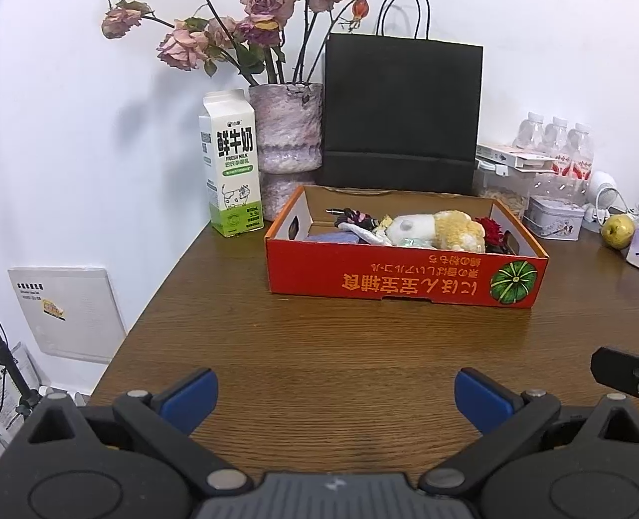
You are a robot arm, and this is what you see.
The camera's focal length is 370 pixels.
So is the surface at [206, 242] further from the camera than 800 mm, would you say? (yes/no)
no

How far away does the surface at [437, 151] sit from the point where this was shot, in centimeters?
56.4 cm

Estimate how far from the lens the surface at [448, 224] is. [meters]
0.438 m

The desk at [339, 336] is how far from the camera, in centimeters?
36.2 cm

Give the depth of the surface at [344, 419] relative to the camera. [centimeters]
26.8 cm

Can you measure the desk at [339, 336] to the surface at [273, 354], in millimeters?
68 mm

